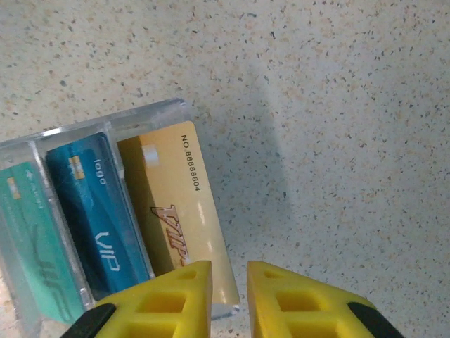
Is the tan credit card sitting left or right of the fingertips?

left

How far past the fingertips, in the pointing direction, is the tan credit card in centimeters? No need to be exact.

4

